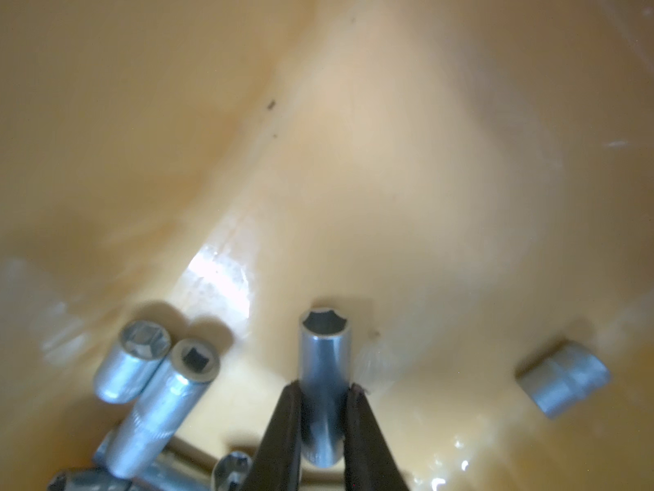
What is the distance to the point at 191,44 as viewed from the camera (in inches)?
2.80

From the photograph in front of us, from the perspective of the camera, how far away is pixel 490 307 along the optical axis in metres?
0.097

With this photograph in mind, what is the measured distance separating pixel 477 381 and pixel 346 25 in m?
0.119

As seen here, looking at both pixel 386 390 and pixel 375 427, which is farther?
pixel 386 390

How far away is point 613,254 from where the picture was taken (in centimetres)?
9.3

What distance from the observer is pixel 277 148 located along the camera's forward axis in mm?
77

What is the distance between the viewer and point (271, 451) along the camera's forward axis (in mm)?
66

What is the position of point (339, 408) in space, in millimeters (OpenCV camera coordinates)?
(4, 48, 89)

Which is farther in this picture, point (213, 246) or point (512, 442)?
point (512, 442)

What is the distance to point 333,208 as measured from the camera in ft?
0.276

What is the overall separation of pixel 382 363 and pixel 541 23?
105mm

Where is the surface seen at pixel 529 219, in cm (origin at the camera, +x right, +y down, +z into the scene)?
(6.4, -0.8, 8.9)

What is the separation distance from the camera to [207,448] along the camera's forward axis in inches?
4.34

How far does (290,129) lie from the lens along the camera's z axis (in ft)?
0.247

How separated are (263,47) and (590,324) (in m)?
0.137

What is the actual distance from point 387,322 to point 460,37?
0.081m

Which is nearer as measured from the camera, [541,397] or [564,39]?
[564,39]

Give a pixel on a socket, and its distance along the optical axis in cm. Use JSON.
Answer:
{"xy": [323, 361], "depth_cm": 8.4}
